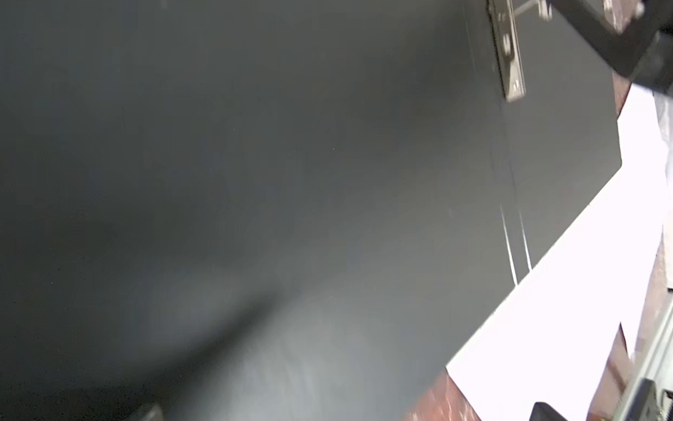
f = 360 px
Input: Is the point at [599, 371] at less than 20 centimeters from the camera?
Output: no
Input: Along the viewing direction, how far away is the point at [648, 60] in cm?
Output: ~15.2 centimeters
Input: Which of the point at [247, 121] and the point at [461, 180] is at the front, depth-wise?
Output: the point at [247, 121]
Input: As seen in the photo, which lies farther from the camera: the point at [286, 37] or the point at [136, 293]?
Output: the point at [286, 37]
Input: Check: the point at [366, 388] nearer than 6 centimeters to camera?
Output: no
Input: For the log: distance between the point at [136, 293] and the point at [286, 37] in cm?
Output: ~8.8 centimeters
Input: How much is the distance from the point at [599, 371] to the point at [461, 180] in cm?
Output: ~26.9 centimeters
